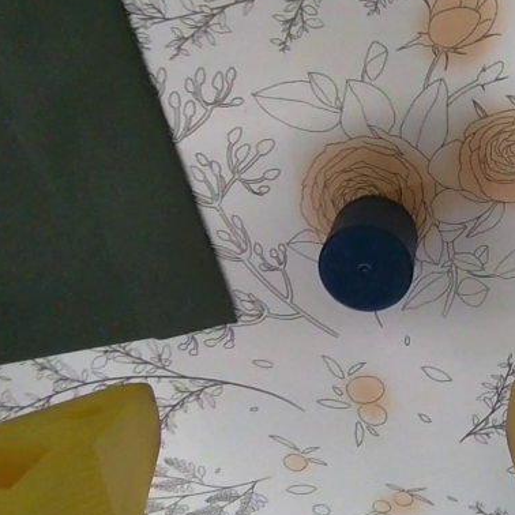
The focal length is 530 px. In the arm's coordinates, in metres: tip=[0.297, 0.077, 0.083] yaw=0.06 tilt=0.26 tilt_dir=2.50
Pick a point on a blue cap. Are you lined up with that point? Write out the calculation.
Blue cap: at (367, 254)
Where the gripper would land: (367, 293)
Gap right in the picture ≈ 0.000 m
Gap up in the picture ≈ 0.011 m
Picture right, in the arm's axes = (cos(yaw), sin(yaw)) = (cos(0.06), sin(0.06)) = (0.998, 0.060)
Picture up, in the arm's axes = (-sin(yaw), cos(yaw)) = (-0.060, 0.998)
Move = gap right · picture right + gap up · picture up = 0.000 · (0.998, 0.060) + 0.011 · (-0.060, 0.998) = (-0.001, 0.011) m
Goal = tip + move = (0.297, 0.077) + (-0.001, 0.011) = (0.296, 0.088) m
Distance to move = √((-0.001)² + 0.011²) = 0.011 m
Lined up (within 0.02 m)? 0.011 < 0.02, so yes
